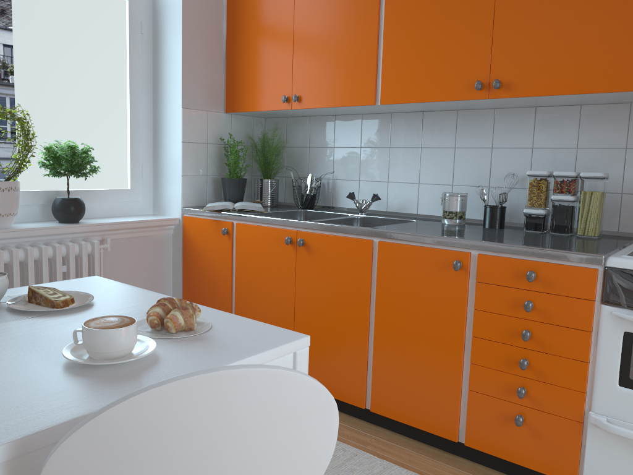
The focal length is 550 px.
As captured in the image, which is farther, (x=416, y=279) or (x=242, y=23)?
(x=242, y=23)

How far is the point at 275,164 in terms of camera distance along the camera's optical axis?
331cm

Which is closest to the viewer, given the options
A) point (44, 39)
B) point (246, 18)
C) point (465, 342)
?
point (465, 342)

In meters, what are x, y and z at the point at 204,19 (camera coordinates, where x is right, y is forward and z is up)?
(-0.54, 3.09, 1.19)

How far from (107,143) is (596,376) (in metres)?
2.52

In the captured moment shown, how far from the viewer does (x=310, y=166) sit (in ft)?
10.9

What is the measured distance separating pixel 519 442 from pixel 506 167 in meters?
1.24

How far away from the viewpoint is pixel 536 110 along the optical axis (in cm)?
248

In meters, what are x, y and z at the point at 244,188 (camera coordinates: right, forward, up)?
(-0.32, 3.16, 0.25)

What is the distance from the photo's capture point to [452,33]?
2.33m

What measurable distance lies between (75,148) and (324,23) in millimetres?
1367

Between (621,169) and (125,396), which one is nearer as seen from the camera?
(125,396)

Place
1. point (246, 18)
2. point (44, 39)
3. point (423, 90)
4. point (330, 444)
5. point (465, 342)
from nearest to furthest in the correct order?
point (330, 444) → point (465, 342) → point (423, 90) → point (44, 39) → point (246, 18)

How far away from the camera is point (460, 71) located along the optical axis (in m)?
2.32

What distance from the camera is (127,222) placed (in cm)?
285

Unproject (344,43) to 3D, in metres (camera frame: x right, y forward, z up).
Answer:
(0.22, 2.68, 0.92)

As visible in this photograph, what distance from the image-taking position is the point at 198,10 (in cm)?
305

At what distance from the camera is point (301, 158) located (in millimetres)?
3370

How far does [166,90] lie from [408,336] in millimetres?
1919

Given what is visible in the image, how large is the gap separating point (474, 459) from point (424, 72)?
1621mm

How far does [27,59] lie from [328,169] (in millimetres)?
1662

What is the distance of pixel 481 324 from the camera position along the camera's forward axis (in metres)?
2.02

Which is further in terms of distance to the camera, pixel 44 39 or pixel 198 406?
pixel 44 39
